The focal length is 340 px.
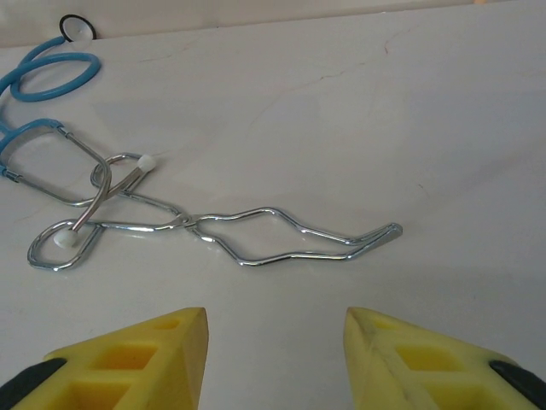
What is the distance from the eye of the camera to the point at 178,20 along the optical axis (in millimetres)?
442

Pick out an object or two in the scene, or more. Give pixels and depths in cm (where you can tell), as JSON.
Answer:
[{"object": "stethoscope", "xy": [37, 125], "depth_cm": 31.1}, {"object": "bent wire", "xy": [300, 227]}]

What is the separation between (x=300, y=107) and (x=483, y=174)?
137mm

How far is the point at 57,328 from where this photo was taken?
18.2 centimetres

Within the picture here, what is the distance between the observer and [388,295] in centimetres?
16.0

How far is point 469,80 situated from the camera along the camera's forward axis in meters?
0.249

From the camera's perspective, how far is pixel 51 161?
28.0 cm

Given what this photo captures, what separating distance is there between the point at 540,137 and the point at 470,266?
0.108 m

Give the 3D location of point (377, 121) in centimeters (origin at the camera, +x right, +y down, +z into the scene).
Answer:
(7.6, -5.9, 23.9)

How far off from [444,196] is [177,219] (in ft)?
0.525

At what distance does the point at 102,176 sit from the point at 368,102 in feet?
0.689

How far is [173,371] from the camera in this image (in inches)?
2.62

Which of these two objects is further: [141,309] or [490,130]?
[490,130]

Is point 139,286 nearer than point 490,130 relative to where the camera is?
Yes

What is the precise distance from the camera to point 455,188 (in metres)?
0.192

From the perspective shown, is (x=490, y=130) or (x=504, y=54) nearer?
(x=490, y=130)

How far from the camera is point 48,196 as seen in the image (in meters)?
0.254

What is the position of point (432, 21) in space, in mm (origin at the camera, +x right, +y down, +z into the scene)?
(151, -172, 312)
